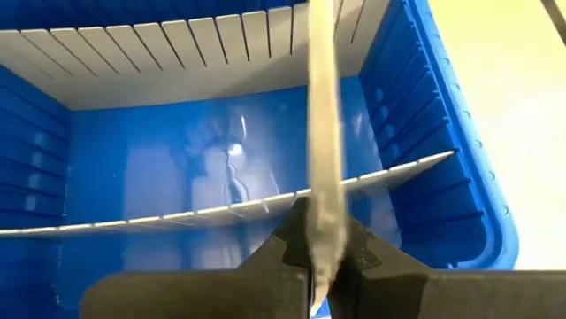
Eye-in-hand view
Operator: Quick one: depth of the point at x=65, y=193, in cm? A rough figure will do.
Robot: 31
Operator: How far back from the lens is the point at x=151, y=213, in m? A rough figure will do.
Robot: 0.31
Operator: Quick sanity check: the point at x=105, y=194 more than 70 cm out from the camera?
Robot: no
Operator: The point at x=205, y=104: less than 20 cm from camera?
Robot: no
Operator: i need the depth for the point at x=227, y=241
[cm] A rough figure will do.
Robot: 29
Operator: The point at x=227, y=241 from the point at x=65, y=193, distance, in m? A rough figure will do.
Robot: 0.19
